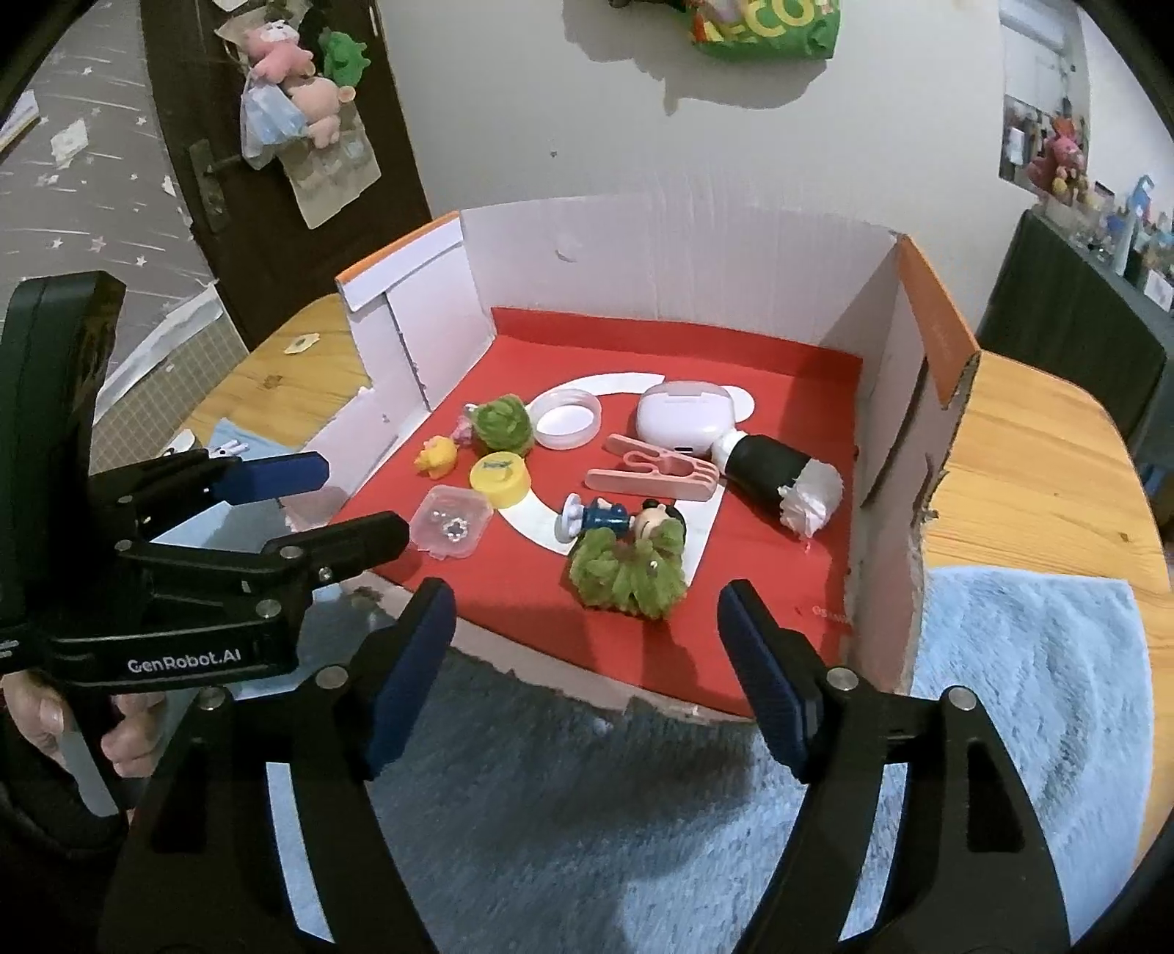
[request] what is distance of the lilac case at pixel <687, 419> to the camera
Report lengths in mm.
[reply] around 213 millimeters
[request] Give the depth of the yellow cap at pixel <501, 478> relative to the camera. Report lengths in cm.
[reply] around 21.8 centimeters
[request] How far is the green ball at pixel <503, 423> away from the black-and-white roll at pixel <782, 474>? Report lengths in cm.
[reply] around 13.5 centimeters
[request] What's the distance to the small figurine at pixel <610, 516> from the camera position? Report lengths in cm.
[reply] around 18.7 centimeters
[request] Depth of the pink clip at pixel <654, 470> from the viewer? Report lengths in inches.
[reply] around 8.2 inches
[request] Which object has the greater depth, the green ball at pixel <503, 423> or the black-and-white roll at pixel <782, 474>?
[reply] the green ball
